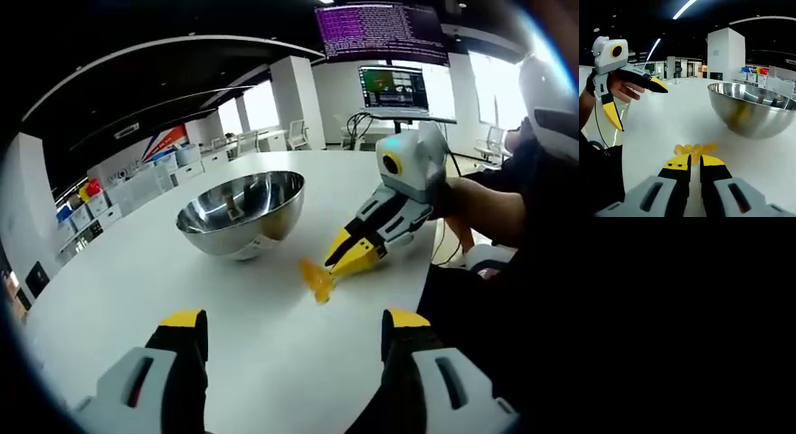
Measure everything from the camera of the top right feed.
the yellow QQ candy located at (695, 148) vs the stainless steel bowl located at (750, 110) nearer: The stainless steel bowl.
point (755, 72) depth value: 1.9 m.
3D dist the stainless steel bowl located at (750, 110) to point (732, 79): 2.9 m.
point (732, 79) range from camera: 2.6 m.
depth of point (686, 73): 5.6 m.
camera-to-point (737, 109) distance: 0.1 m.
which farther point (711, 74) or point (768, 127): Point (711, 74).
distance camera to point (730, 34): 2.1 m.
